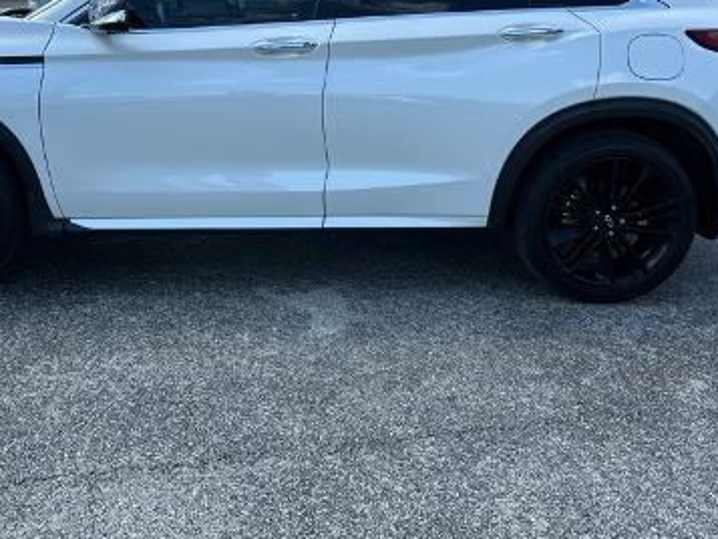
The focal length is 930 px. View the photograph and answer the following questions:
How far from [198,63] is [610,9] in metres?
1.84

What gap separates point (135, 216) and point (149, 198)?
113 mm

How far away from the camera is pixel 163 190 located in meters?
4.04

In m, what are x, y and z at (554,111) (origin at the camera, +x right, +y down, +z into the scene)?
(0.85, -0.70, 4.12)

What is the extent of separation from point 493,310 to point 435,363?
67 cm

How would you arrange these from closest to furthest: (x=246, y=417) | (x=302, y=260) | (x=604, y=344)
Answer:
(x=246, y=417) → (x=604, y=344) → (x=302, y=260)

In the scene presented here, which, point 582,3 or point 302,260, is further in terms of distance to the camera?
point 302,260

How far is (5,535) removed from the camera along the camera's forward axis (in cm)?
260

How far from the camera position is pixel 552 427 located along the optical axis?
11.0 ft

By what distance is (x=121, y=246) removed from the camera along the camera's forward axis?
5067 millimetres

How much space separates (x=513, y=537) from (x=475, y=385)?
96 cm

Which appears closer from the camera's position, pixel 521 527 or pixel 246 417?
pixel 521 527

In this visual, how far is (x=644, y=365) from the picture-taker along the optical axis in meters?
3.89

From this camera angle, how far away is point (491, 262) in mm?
5036

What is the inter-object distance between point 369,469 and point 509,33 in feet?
6.74

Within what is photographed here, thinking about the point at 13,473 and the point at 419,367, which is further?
the point at 419,367

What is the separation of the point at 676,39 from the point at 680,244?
0.94 m

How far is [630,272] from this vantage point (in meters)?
4.49

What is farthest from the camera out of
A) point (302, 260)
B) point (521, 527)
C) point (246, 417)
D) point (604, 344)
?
point (302, 260)

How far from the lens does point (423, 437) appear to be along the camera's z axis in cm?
325

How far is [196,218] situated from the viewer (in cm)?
412

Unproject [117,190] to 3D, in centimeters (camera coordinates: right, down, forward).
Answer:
(-107, -35, 403)

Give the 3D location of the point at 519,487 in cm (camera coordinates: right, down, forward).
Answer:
(49, 67, 298)
